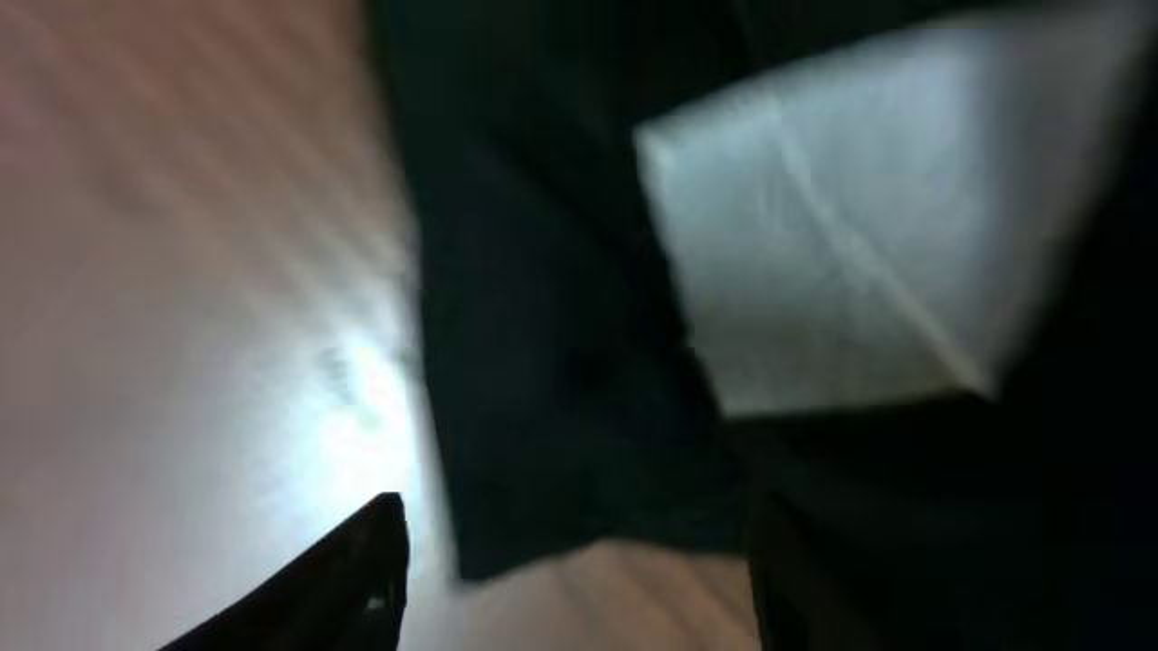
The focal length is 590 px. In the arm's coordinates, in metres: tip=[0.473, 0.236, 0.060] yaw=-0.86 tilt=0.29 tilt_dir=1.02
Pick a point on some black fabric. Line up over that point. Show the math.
Black fabric: at (541, 326)
Where the gripper would land: (596, 414)
Error right in the picture: about -0.015 m
Error up in the picture: about 0.024 m
Picture right, in the arm's axes = (cos(yaw), sin(yaw)) = (cos(-0.86), sin(-0.86)) = (0.652, -0.758)
Picture up, in the arm's axes = (-sin(yaw), cos(yaw)) = (0.758, 0.652)
Move = error right * picture right + error up * picture up = -0.015 * (0.652, -0.758) + 0.024 * (0.758, 0.652) = (0.008, 0.027) m
New position = tip + move = (0.473, 0.236) + (0.008, 0.027) = (0.481, 0.263) m
Length of the move = sqrt(0.008^2 + 0.027^2) = 0.028 m
Lined up before moving (within 0.02 m)? 0.028 >= 0.02, so no
